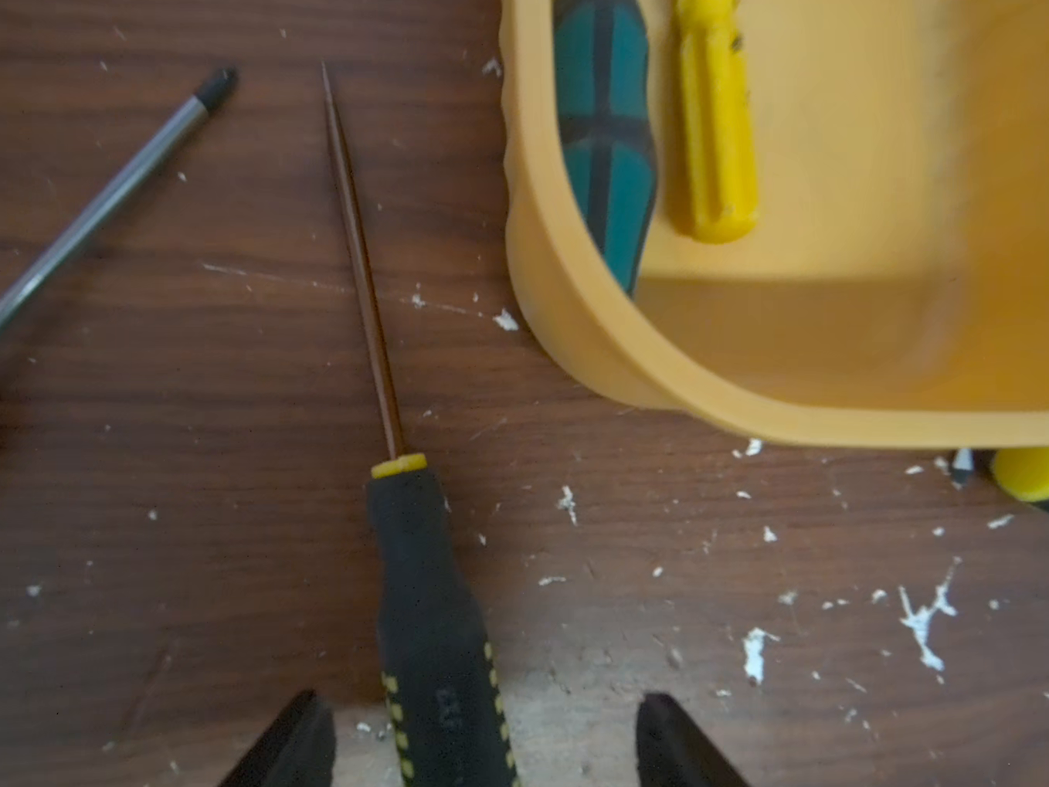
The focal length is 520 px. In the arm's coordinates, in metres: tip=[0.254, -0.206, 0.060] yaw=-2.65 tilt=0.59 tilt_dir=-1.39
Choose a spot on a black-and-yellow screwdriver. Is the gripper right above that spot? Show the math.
Black-and-yellow screwdriver: pixel (439, 652)
Spot straight below the gripper: (463, 667)
Error right in the image ≈ -0.004 m
Error up in the image ≈ 0.002 m
Image right, in the arm's axes = (cos(yaw), sin(yaw)) = (cos(-2.65), sin(-2.65)) = (-0.882, -0.472)
Image up, in the arm's axes = (-sin(yaw), cos(yaw)) = (0.472, -0.882)
Move = error right · image right + error up · image up = -0.004 · (-0.882, -0.472) + 0.002 · (0.472, -0.882) = (0.004, 0.000) m
Target = tip + move = (0.254, -0.206) + (0.004, 0.000) = (0.258, -0.206) m
Distance to move = √(0.004² + 0.000²) = 0.004 m
Lined up (within 0.02 m)? 0.004 < 0.02, so yes
